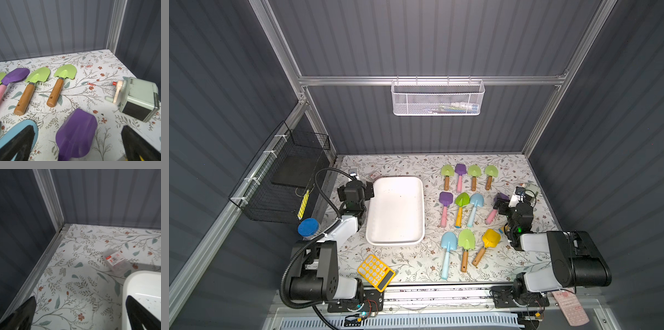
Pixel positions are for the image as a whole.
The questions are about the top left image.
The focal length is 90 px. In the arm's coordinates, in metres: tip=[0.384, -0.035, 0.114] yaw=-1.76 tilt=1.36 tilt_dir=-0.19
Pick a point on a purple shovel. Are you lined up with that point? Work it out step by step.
Purple shovel: pixel (76, 129)
Spot straight below the gripper: (79, 154)
Gap right in the image ≈ -0.006 m
Gap up in the image ≈ 0.036 m
Image right, in the arm's axes = (cos(yaw), sin(yaw)) = (cos(-1.76), sin(-1.76)) = (-0.188, -0.982)
Image up, in the arm's axes = (-sin(yaw), cos(yaw)) = (0.982, -0.188)
Move = gap right * image right + gap up * image up = -0.006 * (-0.188, -0.982) + 0.036 * (0.982, -0.188) = (0.036, -0.001) m
Target = tip + move = (0.384, -0.035) + (0.036, -0.001) = (0.420, -0.036) m
Length of the move = sqrt(0.036^2 + (-0.001)^2) = 0.036 m
Lined up (within 0.02 m)? 0.036 >= 0.02, so no
